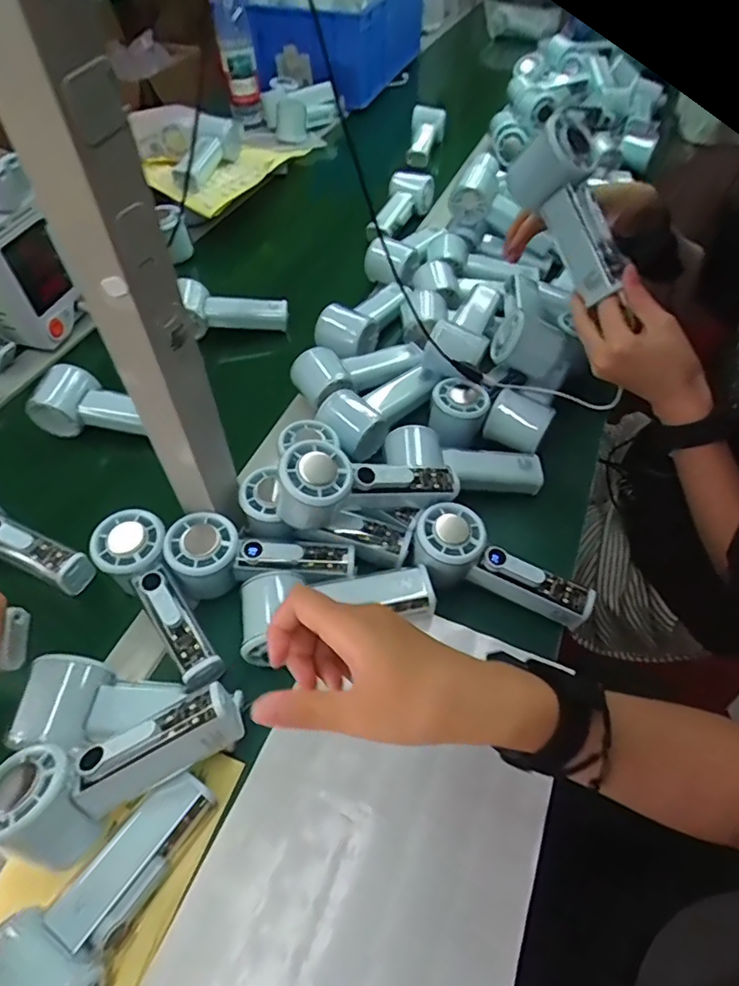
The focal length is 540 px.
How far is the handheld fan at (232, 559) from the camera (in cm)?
45.5
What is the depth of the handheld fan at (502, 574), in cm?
45.6
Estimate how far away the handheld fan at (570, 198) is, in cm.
48.8
